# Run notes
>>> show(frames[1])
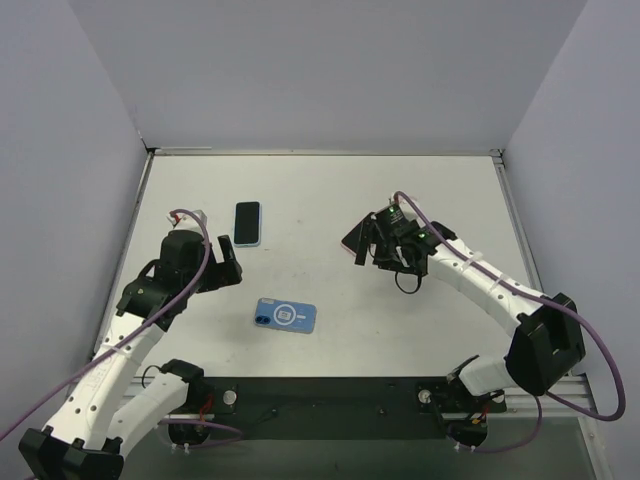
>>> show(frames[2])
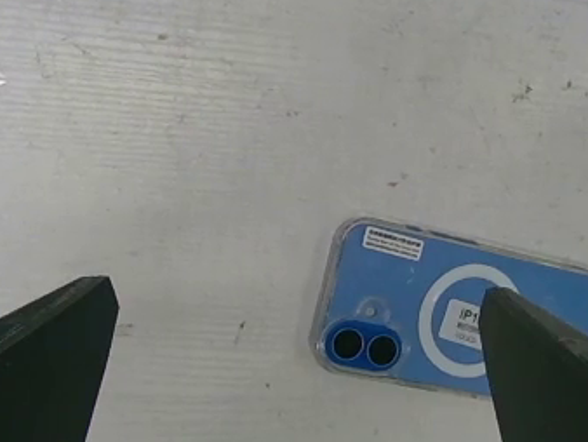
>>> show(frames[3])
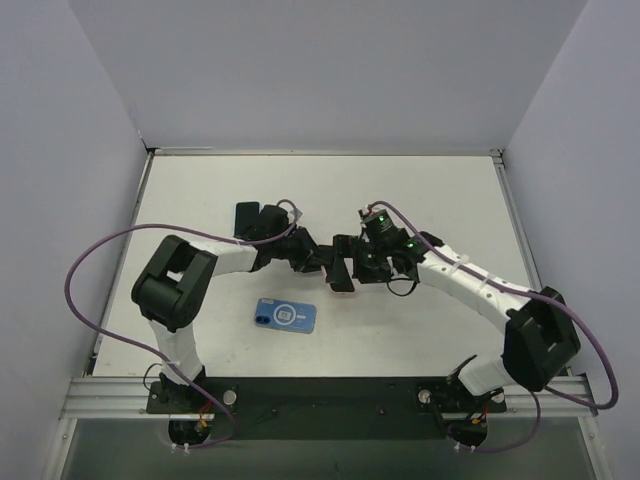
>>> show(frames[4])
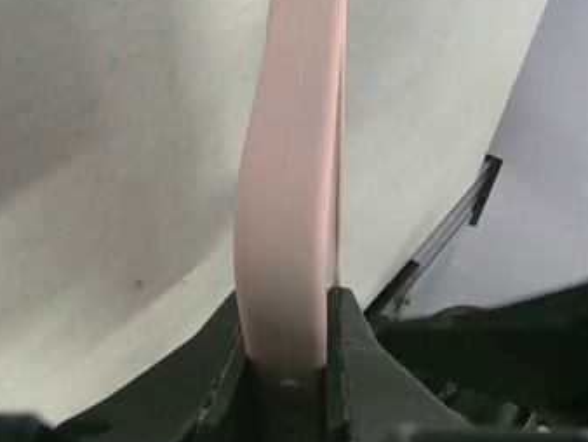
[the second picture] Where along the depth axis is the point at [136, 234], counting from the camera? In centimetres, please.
Estimated at 30.4 cm.
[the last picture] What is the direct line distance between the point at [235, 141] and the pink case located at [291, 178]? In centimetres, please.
Looks like 14.2 cm.
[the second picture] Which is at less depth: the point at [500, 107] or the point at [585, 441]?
The point at [585, 441], by the look of it.
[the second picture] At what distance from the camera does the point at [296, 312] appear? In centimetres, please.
32.2 cm from the camera.
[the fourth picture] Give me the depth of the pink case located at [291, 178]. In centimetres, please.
Close to 8.6 cm.
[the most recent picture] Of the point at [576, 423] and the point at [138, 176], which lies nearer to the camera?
Should be the point at [138, 176].
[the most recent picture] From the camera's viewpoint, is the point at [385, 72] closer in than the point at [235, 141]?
no
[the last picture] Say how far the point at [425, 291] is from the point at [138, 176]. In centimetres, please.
It's about 56.2 cm.
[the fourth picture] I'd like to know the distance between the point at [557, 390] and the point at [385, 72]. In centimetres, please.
My estimate is 16.2 cm.
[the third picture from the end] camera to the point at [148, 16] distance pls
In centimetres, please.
Looks like 29.8 cm.
